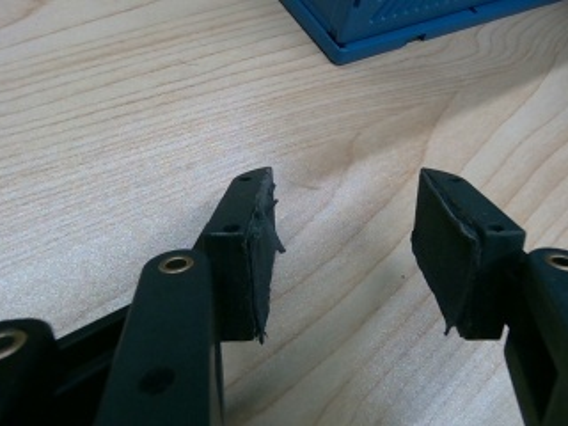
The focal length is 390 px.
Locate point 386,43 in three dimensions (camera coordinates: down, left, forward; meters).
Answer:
(-0.071, -0.043, 0.157)

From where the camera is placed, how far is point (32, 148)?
0.115 meters

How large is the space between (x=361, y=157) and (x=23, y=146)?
101mm

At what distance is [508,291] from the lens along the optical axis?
71 millimetres

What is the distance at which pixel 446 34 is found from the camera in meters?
0.176

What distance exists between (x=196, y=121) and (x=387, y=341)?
3.54 inches

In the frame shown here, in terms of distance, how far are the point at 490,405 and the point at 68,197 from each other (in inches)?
5.02

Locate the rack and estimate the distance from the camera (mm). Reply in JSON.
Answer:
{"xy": [405, 27], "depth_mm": 162}

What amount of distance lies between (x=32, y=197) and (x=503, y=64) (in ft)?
0.637

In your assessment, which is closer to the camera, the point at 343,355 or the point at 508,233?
the point at 508,233

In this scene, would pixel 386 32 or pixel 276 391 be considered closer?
pixel 276 391

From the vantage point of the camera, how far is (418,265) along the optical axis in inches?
4.56

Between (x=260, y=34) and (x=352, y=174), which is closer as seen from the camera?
(x=352, y=174)

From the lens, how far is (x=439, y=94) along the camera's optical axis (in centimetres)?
15.5

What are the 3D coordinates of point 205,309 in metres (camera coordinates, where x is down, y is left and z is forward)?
(0.015, 0.012, 0.063)

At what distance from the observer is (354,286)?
0.110 m

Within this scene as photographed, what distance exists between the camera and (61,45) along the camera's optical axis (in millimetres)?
134

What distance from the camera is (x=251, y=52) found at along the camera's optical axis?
14.8cm
